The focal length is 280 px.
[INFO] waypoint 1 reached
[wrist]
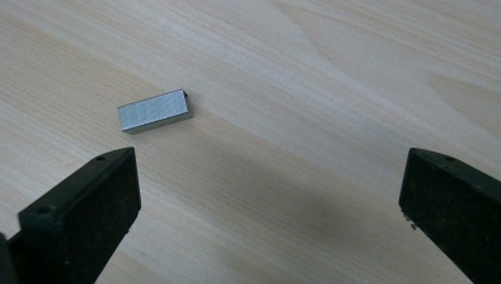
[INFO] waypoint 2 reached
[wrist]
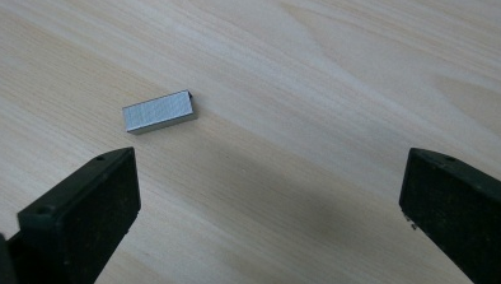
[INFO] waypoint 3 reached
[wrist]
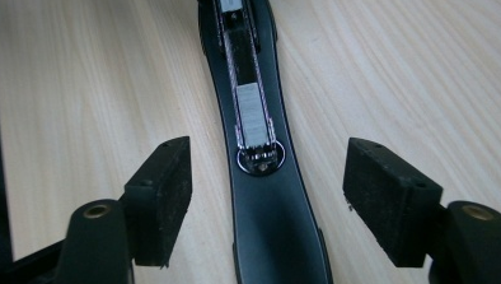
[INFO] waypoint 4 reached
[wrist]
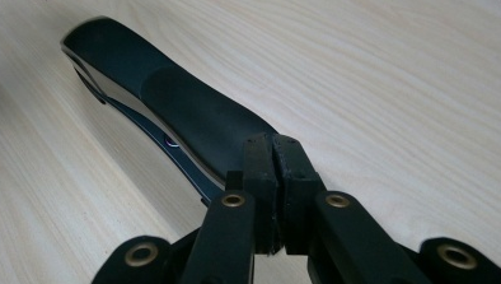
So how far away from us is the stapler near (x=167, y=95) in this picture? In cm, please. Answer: 15.9 centimeters
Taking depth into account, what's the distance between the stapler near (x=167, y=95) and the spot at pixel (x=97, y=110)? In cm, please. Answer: 11.9 centimeters
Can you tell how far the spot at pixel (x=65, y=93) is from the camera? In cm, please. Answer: 25.1 centimeters
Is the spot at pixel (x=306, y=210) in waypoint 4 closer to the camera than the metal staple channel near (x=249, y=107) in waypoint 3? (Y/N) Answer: Y
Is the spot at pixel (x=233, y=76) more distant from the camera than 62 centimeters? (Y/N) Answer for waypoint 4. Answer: N
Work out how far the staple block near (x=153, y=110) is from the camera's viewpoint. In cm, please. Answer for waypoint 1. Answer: 13.1 centimeters
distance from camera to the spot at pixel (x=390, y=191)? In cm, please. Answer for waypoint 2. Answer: 12.9 centimeters
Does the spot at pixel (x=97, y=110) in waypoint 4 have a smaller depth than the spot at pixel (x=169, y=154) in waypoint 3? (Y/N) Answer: N
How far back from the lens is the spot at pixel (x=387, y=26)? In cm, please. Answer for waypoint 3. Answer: 19.1 centimeters
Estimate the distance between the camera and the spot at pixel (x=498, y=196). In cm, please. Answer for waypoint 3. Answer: 15.6 centimeters
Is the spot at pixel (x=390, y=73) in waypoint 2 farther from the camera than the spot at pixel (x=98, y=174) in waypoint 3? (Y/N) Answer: N
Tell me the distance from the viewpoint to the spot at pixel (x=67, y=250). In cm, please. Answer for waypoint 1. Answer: 5.6 centimeters
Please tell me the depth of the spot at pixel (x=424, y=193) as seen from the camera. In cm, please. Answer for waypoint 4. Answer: 19.4 centimeters
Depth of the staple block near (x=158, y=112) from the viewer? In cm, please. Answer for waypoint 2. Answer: 13.1 centimeters
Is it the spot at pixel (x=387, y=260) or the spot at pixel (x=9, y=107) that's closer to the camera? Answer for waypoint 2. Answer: The spot at pixel (x=387, y=260)
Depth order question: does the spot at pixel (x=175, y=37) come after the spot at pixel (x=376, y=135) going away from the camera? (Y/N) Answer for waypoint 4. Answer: Y
